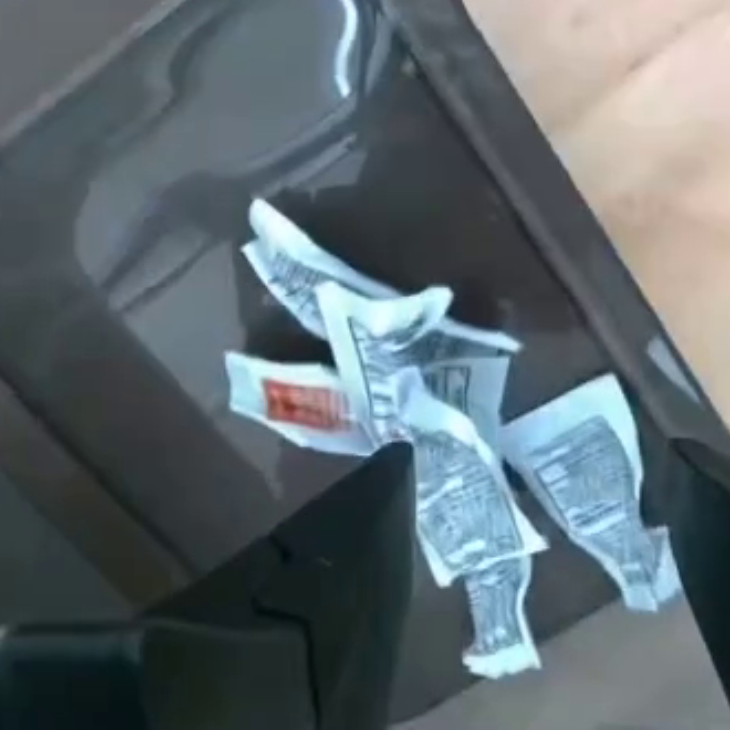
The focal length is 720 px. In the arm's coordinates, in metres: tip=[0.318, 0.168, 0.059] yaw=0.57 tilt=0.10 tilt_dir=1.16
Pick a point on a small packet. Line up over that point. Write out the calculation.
Small packet: pixel (498, 655)
Where the gripper would land: (494, 354)
Error right in the picture ≈ 0.001 m
Error up in the picture ≈ -0.079 m
Picture right, in the arm's axes = (cos(yaw), sin(yaw)) = (cos(0.57), sin(0.57)) = (0.842, 0.540)
Picture up, in the arm's axes = (-sin(yaw), cos(yaw)) = (-0.540, 0.842)
Move = error right × picture right + error up × picture up = 0.001 × (0.842, 0.540) + (-0.079) × (-0.540, 0.842) = (0.044, -0.066) m
New position = tip + move = (0.318, 0.168) + (0.044, -0.066) = (0.362, 0.102) m
Length of the move = √(0.044² + (-0.066)²) = 0.079 m
Lined up to begin with (within 0.02 m)? 0.079 ≥ 0.02, so no
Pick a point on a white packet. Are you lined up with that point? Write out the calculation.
White packet: pixel (574, 441)
Where the gripper would land: (494, 354)
Error right in the picture ≈ 0.018 m
Error up in the picture ≈ -0.021 m
Picture right, in the arm's axes = (cos(yaw), sin(yaw)) = (cos(0.57), sin(0.57)) = (0.842, 0.540)
Picture up, in the arm's axes = (-sin(yaw), cos(yaw)) = (-0.540, 0.842)
Move = error right × picture right + error up × picture up = 0.018 × (0.842, 0.540) + (-0.021) × (-0.540, 0.842) = (0.026, -0.008) m
New position = tip + move = (0.318, 0.168) + (0.026, -0.008) = (0.344, 0.160) m
Length of the move = √(0.026² + (-0.008)²) = 0.027 m
Lined up (within 0.02 m)? 0.027 ≥ 0.02, so no
